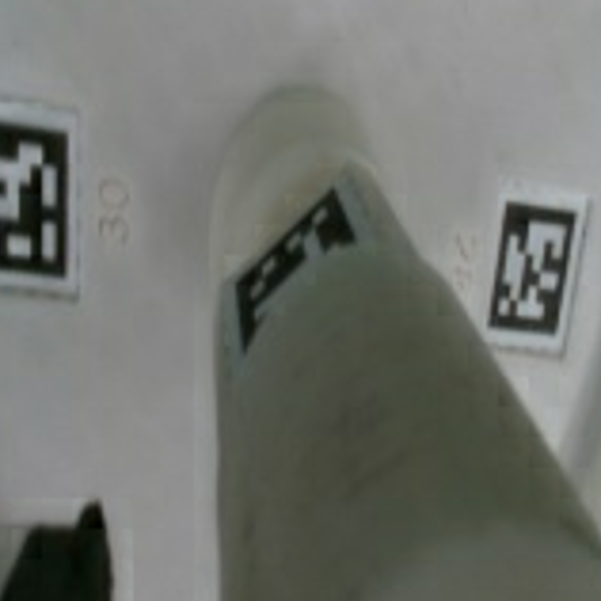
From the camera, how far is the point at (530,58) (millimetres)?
about 142 mm
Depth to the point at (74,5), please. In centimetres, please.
about 12.6 cm
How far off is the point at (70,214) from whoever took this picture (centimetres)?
about 13.6 cm
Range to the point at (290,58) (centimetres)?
about 13.5 cm
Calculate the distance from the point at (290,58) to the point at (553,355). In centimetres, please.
about 8.6 cm
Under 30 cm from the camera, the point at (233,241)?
yep
